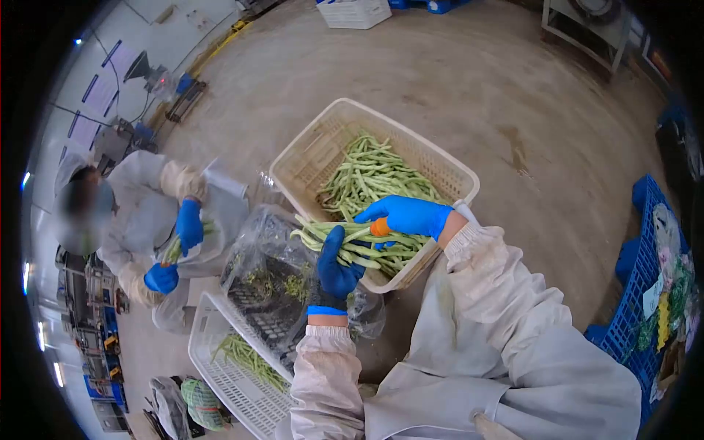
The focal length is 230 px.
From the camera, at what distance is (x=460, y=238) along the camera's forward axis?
0.960 feet

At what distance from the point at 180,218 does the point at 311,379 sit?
0.564m

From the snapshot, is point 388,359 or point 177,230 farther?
point 388,359

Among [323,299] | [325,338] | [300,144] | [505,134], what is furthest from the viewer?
[505,134]

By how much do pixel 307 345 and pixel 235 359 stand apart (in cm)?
99.1

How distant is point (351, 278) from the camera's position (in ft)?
1.268

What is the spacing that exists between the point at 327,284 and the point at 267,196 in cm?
99.0

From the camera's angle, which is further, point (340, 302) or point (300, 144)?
point (300, 144)

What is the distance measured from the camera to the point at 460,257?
0.910 feet

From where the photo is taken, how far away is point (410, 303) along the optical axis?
771 mm

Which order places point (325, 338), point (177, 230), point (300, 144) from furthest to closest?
point (300, 144), point (177, 230), point (325, 338)

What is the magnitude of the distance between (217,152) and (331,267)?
1.863 metres

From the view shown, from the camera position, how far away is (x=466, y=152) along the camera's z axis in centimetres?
94.3

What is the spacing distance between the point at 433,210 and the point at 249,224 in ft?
2.171

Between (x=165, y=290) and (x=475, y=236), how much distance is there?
77.1 centimetres

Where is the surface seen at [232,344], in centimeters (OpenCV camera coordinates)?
(-71.8, 60.0, 94.2)

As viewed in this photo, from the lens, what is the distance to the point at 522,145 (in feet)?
2.803

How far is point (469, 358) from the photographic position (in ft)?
1.088

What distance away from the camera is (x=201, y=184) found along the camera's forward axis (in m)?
0.568

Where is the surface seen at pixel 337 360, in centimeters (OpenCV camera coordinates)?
(-4.4, 18.8, 29.0)

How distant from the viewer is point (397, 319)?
77.1 cm

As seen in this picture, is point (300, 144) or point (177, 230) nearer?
point (177, 230)

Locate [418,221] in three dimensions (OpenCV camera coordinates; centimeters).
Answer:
(7.3, -1.5, 31.8)
